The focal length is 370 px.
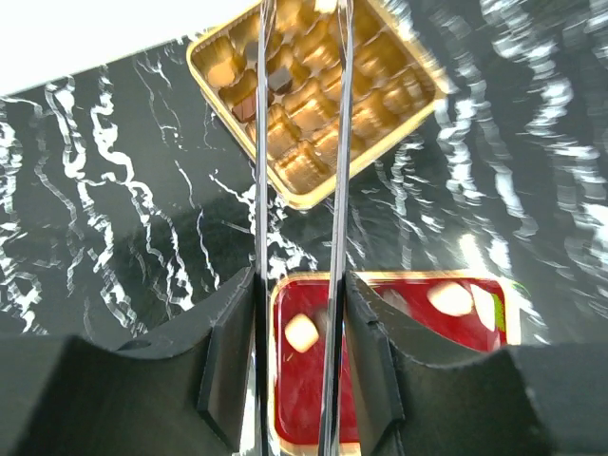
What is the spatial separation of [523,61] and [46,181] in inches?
21.03

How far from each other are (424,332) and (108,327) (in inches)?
14.49

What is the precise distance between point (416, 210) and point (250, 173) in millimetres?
179

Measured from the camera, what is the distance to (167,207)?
38.2cm

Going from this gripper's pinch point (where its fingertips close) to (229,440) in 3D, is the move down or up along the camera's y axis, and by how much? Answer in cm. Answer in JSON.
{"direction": "down", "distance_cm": 3.7}

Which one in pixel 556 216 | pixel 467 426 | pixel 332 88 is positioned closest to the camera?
pixel 467 426

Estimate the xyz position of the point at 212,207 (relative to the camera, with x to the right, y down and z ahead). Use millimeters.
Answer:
(-96, -25, 384)

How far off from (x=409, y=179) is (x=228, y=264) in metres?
0.211

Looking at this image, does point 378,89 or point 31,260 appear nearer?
point 378,89

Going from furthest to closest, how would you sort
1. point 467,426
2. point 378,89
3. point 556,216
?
point 556,216, point 378,89, point 467,426

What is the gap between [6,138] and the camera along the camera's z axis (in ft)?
1.253

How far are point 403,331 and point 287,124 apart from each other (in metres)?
0.325

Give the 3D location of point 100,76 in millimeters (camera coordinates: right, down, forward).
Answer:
(-219, -166, 392)

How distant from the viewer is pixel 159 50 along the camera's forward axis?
0.397 m

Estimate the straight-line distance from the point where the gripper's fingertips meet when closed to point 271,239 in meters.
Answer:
0.236

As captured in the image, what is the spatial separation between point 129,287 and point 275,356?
16.4 centimetres

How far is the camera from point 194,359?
2.62 inches

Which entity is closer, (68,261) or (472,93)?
(68,261)

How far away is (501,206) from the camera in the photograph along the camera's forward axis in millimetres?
395

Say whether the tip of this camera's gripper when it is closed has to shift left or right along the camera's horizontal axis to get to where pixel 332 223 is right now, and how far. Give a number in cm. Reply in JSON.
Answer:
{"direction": "right", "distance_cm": 3.0}

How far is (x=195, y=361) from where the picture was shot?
67mm

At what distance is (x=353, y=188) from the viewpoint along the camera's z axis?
391 mm

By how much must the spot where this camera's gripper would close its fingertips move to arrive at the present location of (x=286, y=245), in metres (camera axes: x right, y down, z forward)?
(-0.018, -0.005, 0.234)

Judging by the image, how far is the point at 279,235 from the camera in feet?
1.258

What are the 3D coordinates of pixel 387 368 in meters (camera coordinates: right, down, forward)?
(0.017, 0.028, 0.076)

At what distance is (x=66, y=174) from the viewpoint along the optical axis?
0.381 m
